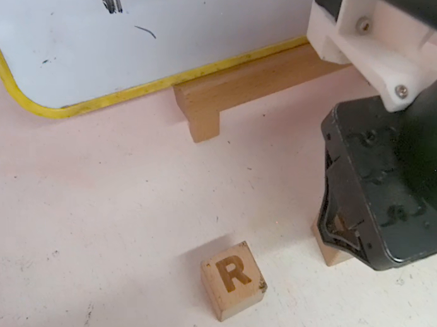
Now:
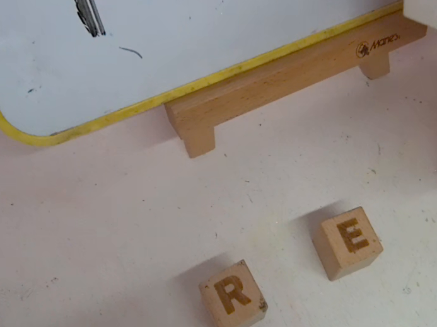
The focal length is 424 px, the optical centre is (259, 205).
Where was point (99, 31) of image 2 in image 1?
[117, 7]
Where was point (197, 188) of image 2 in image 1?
[200, 172]
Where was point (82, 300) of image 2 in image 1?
[83, 274]
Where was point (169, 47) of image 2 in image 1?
[182, 30]
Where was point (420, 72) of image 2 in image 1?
hidden
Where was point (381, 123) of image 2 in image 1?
hidden
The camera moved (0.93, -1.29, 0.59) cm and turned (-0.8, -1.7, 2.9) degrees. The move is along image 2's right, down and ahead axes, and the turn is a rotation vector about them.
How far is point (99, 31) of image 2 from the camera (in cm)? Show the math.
Same point in image 1: (117, 7)
Lens distortion: small, but non-square pixels can throw off triangulation
Depth by eye ≈ 22.3 cm
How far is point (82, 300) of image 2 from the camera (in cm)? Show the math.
Same point in image 1: (83, 274)
Lens distortion: small, but non-square pixels can throw off triangulation
Depth by eye ≈ 25.7 cm
